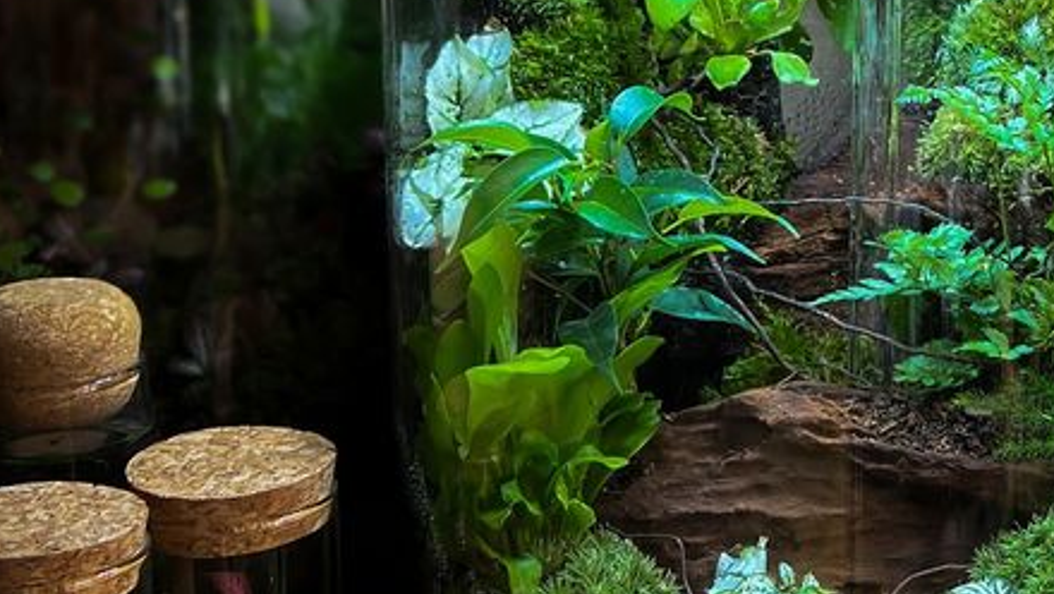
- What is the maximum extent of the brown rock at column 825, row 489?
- 11.4 cm.
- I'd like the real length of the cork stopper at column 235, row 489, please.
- 5.3 cm.
